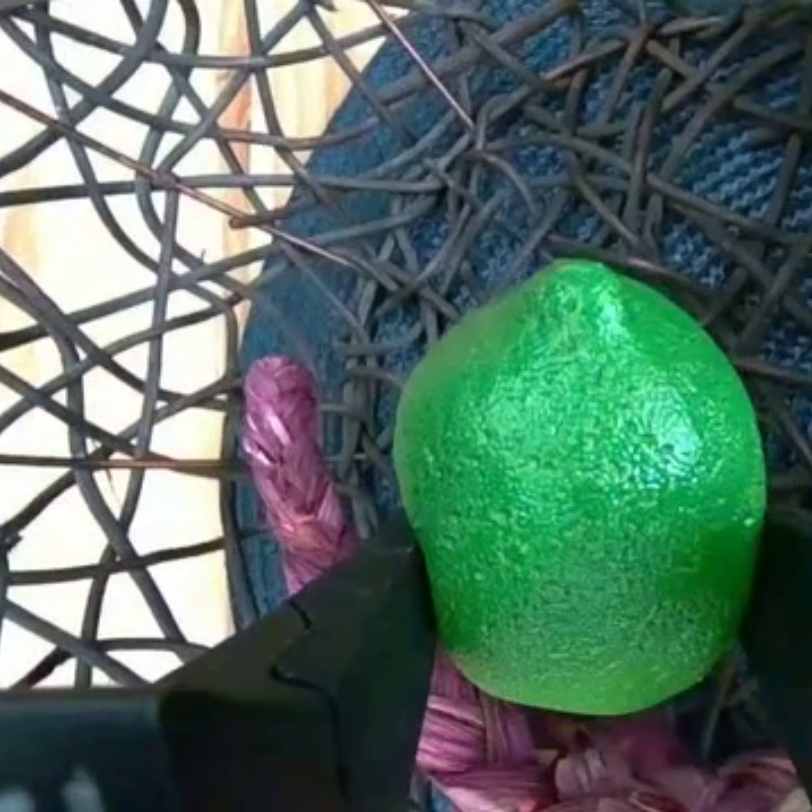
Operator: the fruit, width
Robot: 4.4 centimetres
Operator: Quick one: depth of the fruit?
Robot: 8.4 centimetres
